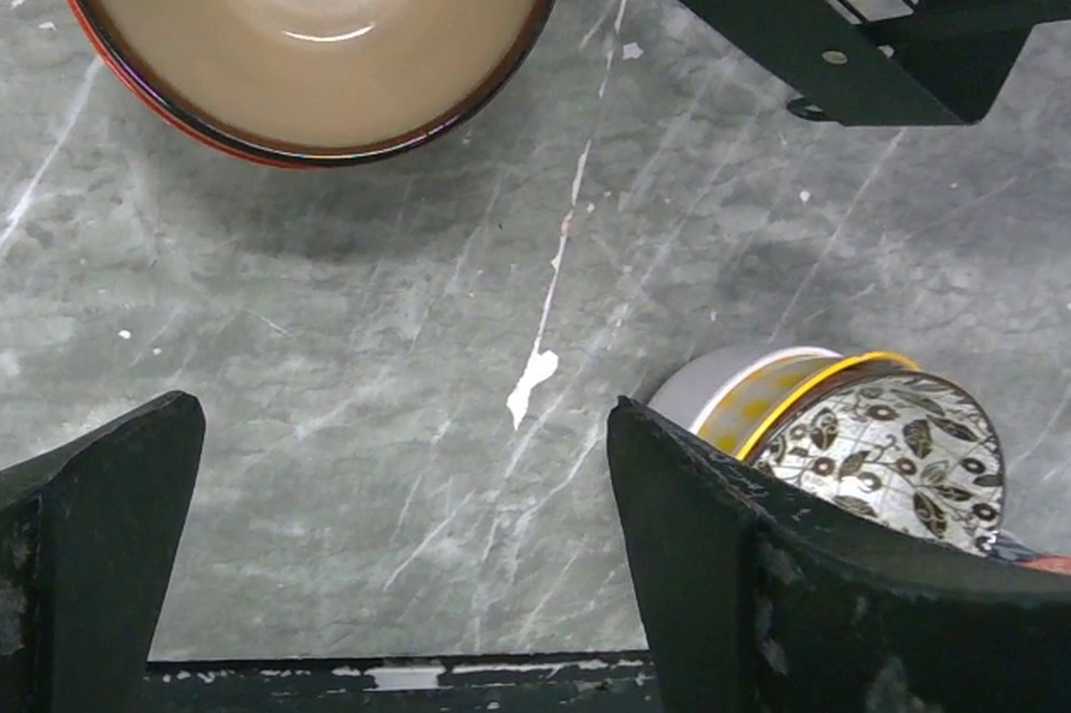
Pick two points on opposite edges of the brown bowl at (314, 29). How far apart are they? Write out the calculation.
True size ≈ 10.0 cm
Edges: (89, 36), (537, 36)
Size in pixels = 537 − 89 = 448 px
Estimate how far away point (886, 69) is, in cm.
24.3
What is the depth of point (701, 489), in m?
0.097
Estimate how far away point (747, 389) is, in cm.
25.7
